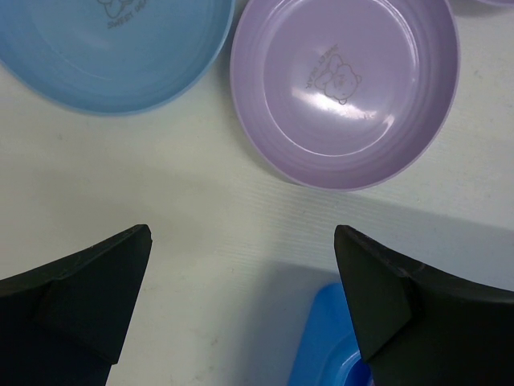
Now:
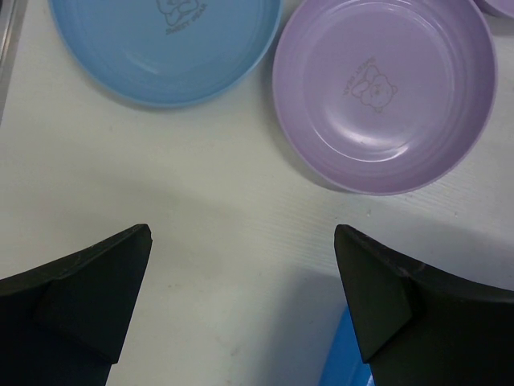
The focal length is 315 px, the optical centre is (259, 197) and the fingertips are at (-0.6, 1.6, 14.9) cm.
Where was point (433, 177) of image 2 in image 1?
[398, 168]
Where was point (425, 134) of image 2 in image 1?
[389, 124]
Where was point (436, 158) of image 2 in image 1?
[400, 149]
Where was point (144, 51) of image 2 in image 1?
[85, 49]
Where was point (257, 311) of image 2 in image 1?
[232, 304]
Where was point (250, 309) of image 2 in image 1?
[224, 302]
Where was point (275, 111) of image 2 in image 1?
[234, 109]
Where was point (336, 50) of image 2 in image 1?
[297, 38]
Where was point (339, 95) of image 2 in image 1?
[302, 88]
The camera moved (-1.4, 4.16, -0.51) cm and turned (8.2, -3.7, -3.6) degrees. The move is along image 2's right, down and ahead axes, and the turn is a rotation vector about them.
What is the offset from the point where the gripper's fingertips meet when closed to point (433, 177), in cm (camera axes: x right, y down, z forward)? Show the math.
In image 1: (398, 168)
Lens distortion: small
With the camera's turn undone = (398, 168) rotated by (-8.2, 3.7, 3.6) degrees = (423, 223)
Shift in y = 223 - 177 = 46 px
Pixels from centre = 223 - 197 = 26 px
Depth = (focal length * move down - pixels from centre * move ahead) / shift = (315 * 4.16 - 26 * (-0.51)) / 46 = (1310.4 - (-13.26)) / 46 = 1323.66 / 46 = 28.8 cm
Right of the camera: about 16.1 cm
Down from the camera: about -1.9 cm
From the fingertips = (right, down, depth) - fingertips = (16.1, -1.9, 28.8) - (-0.6, 1.6, 14.9) = (16.7, -3.5, 13.9) cm
Is that point where the fingertips would close? no
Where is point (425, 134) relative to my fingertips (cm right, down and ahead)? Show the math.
In image 1: (389, 124)
Lens distortion: small
With the camera's turn undone = (389, 124) rotated by (-8.2, 3.7, 3.6) degrees = (413, 178)
Shift in y = 178 - 134 = 44 px
Pixels from centre = 178 - 197 = -19 px
Depth = (focal length * move down - pixels from centre * move ahead) / shift = (315 * 4.16 - (-19) * (-0.51)) / 44 = (1310.4 - 9.69) / 44 = 1300.71 / 44 = 29.6 cm
Right of the camera: about 15.8 cm
Down from the camera: about -5.9 cm
From the fingertips = (right, down, depth) - fingertips = (15.8, -5.9, 29.6) - (-0.6, 1.6, 14.9) = (16.4, -7.5, 14.7) cm
Is that point where the fingertips would close? no
